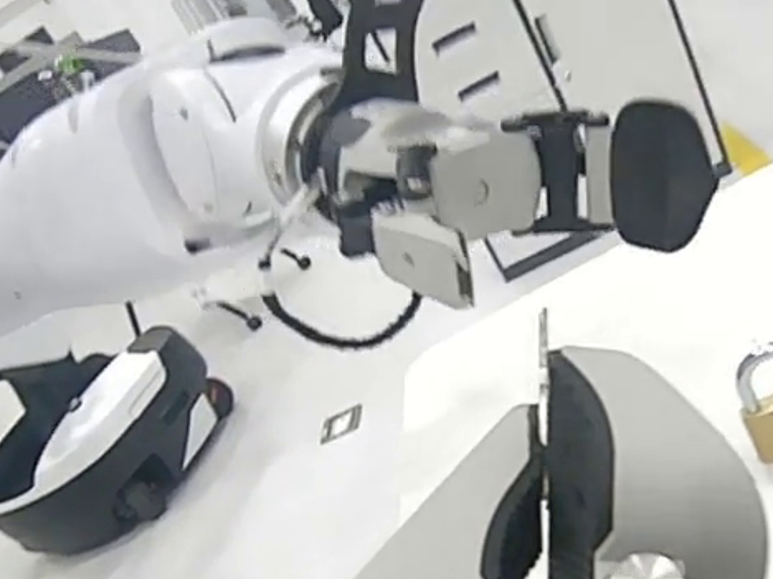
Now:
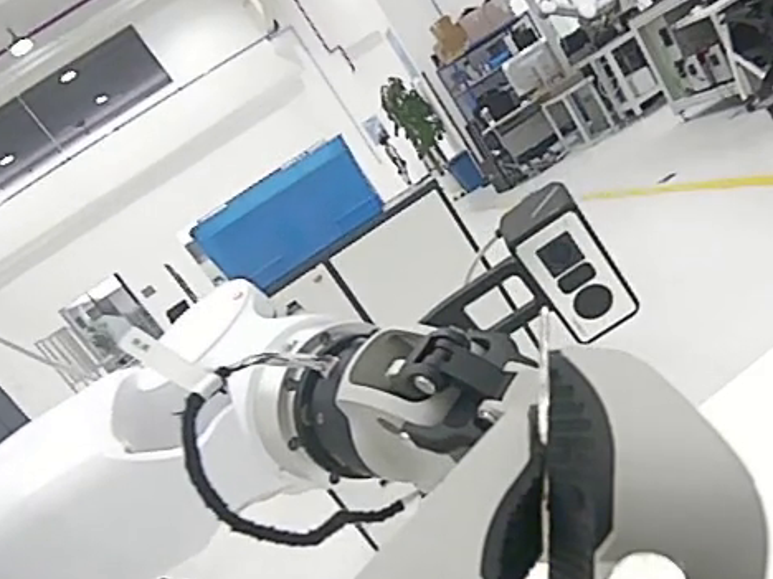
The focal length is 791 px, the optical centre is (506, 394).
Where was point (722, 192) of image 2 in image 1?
out of view
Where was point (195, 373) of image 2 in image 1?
moved
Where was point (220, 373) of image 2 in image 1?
moved
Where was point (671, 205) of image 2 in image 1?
out of view
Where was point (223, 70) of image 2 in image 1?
out of view
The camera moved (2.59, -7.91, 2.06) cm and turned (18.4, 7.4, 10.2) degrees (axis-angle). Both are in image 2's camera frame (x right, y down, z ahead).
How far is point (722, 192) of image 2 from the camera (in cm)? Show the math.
Match in image 1: out of view, so can't triangulate
Estimated depth ≈ 399.2 cm
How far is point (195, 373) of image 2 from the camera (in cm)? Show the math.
Match in image 1: it moved, so can't triangulate
Estimated depth ≈ 36.0 cm
